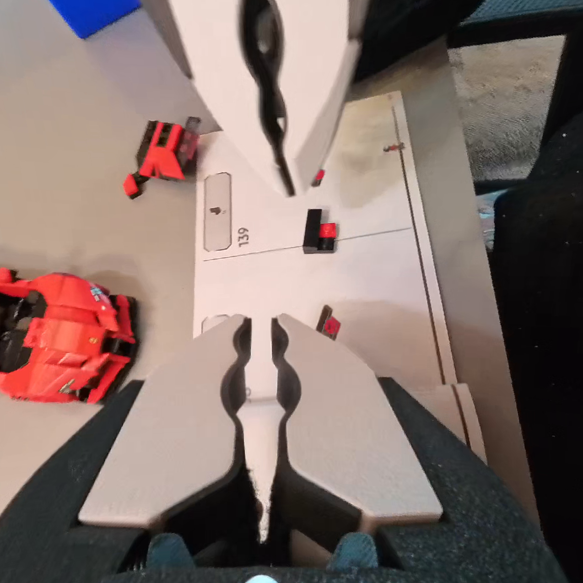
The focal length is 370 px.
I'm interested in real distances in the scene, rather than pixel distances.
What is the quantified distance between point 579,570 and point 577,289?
0.126m

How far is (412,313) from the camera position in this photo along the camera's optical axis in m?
0.184

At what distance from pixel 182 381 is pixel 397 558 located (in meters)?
0.061

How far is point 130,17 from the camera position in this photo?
1.055ft

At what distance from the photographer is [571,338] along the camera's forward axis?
7.01 inches

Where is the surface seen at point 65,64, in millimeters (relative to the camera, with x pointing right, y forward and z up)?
(-184, 314, 178)

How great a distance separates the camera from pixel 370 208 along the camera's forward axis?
21.2 centimetres

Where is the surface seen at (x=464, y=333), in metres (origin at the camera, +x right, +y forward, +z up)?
(0.079, 0.176, -0.022)

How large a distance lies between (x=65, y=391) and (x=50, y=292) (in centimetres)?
5.6

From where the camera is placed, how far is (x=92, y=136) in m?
0.275

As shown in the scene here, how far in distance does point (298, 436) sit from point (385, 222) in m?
0.154

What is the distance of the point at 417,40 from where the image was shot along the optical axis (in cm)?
24.8

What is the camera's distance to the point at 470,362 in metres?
0.170

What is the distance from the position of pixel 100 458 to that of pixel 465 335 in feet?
0.527

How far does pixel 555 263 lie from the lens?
0.199 meters

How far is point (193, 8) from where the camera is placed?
136 mm

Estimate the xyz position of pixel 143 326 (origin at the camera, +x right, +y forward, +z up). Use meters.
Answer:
(-0.086, 0.204, -0.022)
